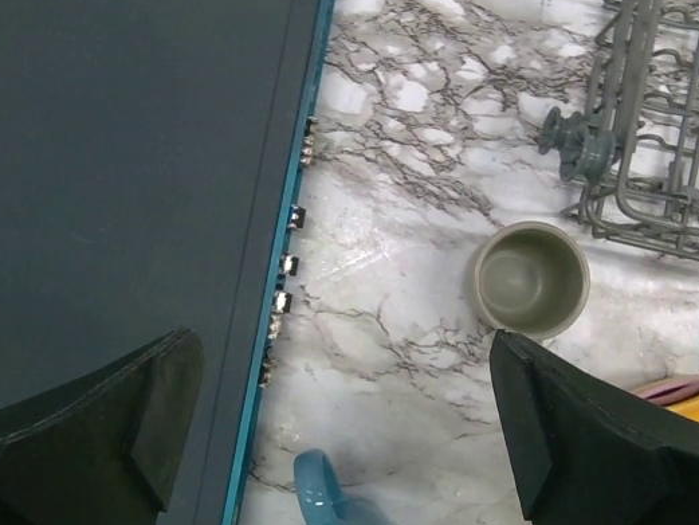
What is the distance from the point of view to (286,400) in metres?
0.343

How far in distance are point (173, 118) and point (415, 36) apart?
16.7 centimetres

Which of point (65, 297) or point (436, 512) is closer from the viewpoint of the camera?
point (65, 297)

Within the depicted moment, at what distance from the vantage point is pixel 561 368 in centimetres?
10.7

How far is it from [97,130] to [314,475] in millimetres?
230

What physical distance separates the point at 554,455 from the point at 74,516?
0.086 metres

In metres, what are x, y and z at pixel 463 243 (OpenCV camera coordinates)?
(0.076, -0.012, 0.346)

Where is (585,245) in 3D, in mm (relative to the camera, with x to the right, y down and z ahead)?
(158, -12, 344)

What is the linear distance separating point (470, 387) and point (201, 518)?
0.181m

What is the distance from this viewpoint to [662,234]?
338 mm

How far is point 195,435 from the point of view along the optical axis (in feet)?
0.988

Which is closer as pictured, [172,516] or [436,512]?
[172,516]

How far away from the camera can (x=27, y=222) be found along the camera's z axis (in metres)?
0.310

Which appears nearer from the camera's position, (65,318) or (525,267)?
(65,318)

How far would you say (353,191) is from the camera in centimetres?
35.0

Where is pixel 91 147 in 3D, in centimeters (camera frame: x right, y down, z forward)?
(-15.0, -6.7, 31.2)

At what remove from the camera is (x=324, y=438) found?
341 mm

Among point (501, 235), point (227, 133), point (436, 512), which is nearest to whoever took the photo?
point (501, 235)

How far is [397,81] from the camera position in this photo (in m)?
0.354

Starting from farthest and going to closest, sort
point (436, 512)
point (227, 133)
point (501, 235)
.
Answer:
point (436, 512)
point (227, 133)
point (501, 235)

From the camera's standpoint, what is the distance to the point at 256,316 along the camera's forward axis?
0.305m

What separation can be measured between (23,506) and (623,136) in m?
0.278

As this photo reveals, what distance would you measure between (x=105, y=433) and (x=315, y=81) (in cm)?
29.3
